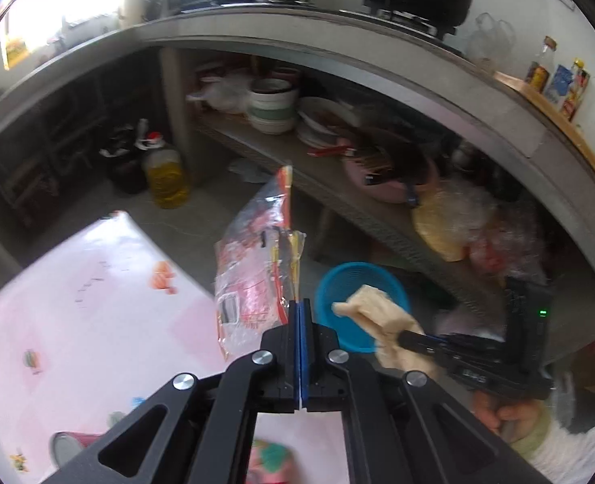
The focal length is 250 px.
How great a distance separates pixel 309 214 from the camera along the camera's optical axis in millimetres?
1047

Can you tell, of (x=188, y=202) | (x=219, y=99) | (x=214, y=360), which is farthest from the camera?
(x=188, y=202)

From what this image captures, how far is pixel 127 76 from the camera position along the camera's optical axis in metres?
0.789

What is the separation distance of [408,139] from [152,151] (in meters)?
0.894

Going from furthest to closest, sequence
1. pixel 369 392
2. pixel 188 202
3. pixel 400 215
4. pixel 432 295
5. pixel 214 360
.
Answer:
pixel 188 202 > pixel 432 295 > pixel 400 215 > pixel 214 360 > pixel 369 392

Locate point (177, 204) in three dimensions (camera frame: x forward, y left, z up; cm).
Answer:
(99.8, 53.1, 16.7)

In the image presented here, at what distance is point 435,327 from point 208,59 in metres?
1.285

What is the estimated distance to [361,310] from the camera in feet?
0.759

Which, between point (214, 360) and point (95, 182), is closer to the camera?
point (214, 360)

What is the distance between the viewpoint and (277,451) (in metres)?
0.198

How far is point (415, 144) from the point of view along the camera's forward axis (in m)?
0.639

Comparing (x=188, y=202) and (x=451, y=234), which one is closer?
(x=451, y=234)

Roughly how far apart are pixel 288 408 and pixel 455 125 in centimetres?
40.4

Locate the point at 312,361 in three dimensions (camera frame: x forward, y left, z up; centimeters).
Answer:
(7.9, -0.5, -4.1)

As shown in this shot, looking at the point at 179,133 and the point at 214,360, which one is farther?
the point at 179,133

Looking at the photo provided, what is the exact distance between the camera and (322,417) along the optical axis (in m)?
0.235

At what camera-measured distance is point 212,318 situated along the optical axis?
0.956ft

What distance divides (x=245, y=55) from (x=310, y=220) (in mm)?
748

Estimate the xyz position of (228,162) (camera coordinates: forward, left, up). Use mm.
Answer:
(1139, 336, 389)

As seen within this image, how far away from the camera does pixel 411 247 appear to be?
551 millimetres

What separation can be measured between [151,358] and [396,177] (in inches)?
22.16

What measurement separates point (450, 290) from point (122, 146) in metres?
1.284

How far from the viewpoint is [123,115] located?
0.916 metres
